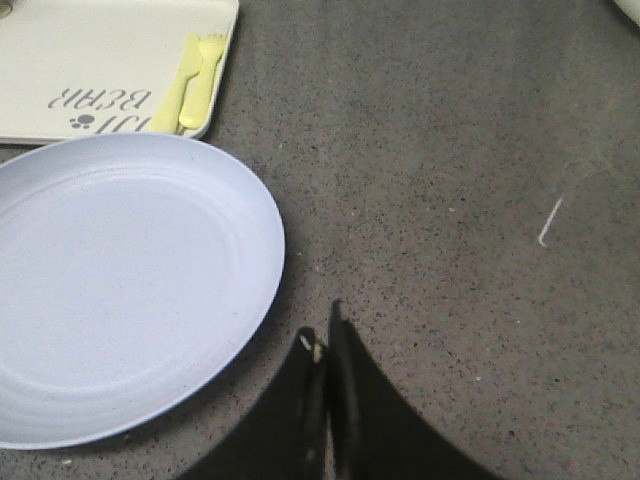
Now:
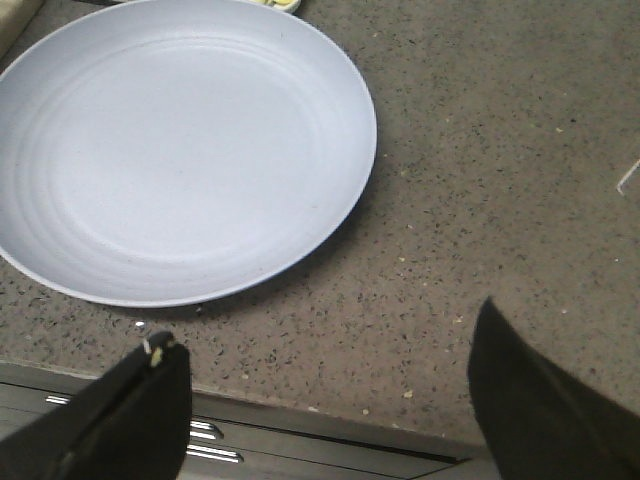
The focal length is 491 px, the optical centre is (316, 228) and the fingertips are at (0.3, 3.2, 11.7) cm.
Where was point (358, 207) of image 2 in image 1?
[279, 307]
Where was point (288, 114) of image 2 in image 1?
[204, 228]
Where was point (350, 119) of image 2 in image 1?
[261, 226]
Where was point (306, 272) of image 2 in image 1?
[232, 380]
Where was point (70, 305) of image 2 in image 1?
out of view
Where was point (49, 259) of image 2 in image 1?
out of view
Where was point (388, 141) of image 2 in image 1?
[301, 240]
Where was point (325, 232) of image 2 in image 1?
[243, 339]
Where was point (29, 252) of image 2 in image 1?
out of view
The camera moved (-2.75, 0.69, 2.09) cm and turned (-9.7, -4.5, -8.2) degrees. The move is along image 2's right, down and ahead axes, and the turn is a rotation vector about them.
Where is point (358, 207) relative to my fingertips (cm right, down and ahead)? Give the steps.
Match in image 1: (279, 307)
Lens distortion: small
With the camera's turn undone = (279, 307) rotated by (9.7, 4.5, 8.2) degrees = (313, 220)
Disparity in x = 313 - 358 = -45 px
Pixels from centre = 313 - 316 = -3 px
Depth = (focal length * move right - pixels from centre * move ahead) / disparity = (491 * (-2.75) - (-3) * 2.09) / (-45) = (-1350.25 - (-6.27)) / (-45) = -1343.98 / (-45) = 29.9 cm
Right of the camera = (x - centre x) * depth / focal length = (358 - 316) * 29.9 / 491 = 2.6 cm
Down from the camera = (y - centre y) * depth / focal length = (207 - 228) * 29.9 / 491 = -1.3 cm
Offset = (right, down, depth) - fingertips = (2.6, -1.3, 29.9) - (0.3, 3.2, 11.7) = (2.3, -4.5, 18.2) cm
Between the fingers? no
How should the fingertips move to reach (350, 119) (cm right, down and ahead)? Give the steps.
Match in image 1: (261, 226)
Lens distortion: small
With the camera's turn undone = (261, 226) rotated by (9.7, 4.5, 8.2) degrees = (306, 137)
Disparity in x = 306 - 350 = -44 px
Pixels from centre = 306 - 316 = -10 px
Depth = (focal length * move right - pixels from centre * move ahead) / disparity = (491 * (-2.75) - (-10) * 2.09) / (-44) = (-1350.25 - (-20.9)) / (-44) = -1329.35 / (-44) = 30.2 cm
Right of the camera = (x - centre x) * depth / focal length = (350 - 316) * 30.2 / 491 = 2.1 cm
Down from the camera = (y - centre y) * depth / focal length = (119 - 228) * 30.2 / 491 = -6.7 cm
Offset = (right, down, depth) - fingertips = (2.1, -6.7, 30.2) - (0.3, 3.2, 11.7) = (1.8, -9.9, 18.5) cm
Between the fingers? no
